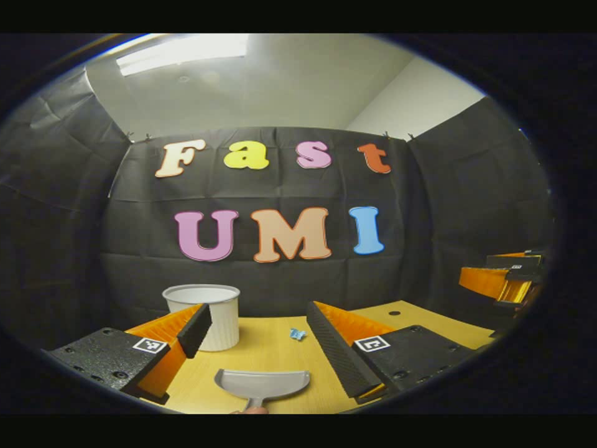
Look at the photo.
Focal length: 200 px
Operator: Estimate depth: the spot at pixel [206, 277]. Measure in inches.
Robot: 21.9 in
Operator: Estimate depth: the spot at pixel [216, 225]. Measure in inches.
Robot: 23.2 in
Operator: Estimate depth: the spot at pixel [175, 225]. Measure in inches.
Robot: 22.0 in
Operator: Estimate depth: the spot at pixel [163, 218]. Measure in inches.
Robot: 21.8 in
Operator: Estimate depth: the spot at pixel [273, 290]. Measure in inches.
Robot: 23.5 in
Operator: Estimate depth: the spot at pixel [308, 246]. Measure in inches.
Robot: 25.0 in
